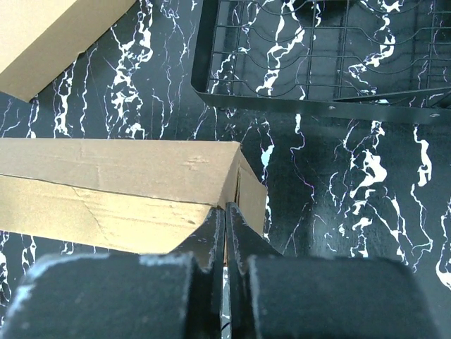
[INFO] gripper approach offset of the cardboard at [44, 33]: 30.5 centimeters.
[INFO] gripper lateral delta to the cardboard at [44, 33]: Left 24.8 centimeters.
